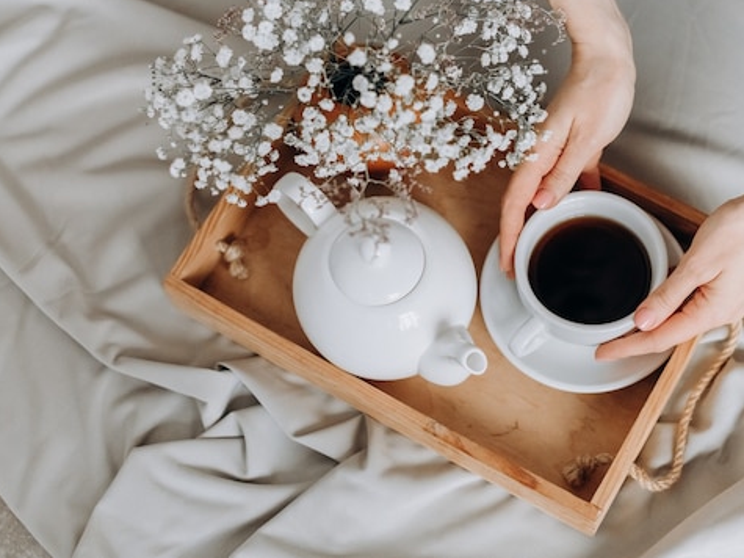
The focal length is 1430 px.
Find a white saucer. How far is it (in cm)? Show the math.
Location: (559, 353)
Opposite edges: (480, 304), (650, 373)
Span in pixels = sqrt((650 - 480)^2 + (373 - 304)^2) = 183 px
Real span ≈ 13.4 cm
Distance from the camera = focal length * real span / span in pixels = 1430 * 13.4 / 183 = 104.7 cm
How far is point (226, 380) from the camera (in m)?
1.114
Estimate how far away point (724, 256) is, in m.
0.985
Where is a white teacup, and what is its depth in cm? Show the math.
Location: (585, 270)
Opposite edges: (514, 353), (638, 207)
Span in pixels = sqrt((638 - 514)^2 + (353 - 207)^2) = 192 px
Real span ≈ 13.8 cm
Distance from the camera = focal length * real span / span in pixels = 1430 * 13.8 / 192 = 102.8 cm
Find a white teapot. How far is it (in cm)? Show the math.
Location: (382, 289)
Opposite edges: (274, 187), (481, 373)
Span in pixels = sqrt((481 - 274)^2 + (373 - 187)^2) = 278 px
Real span ≈ 19.1 cm
Distance from the camera = focal length * real span / span in pixels = 1430 * 19.1 / 278 = 98.2 cm
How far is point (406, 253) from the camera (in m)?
0.970
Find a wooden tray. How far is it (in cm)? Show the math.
Location: (414, 406)
Opposite edges: (184, 251), (644, 434)
Span in pixels = sqrt((644 - 184)^2 + (434 - 251)^2) = 495 px
Real span ≈ 36.6 cm
Distance from the camera = focal length * real span / span in pixels = 1430 * 36.6 / 495 = 105.7 cm
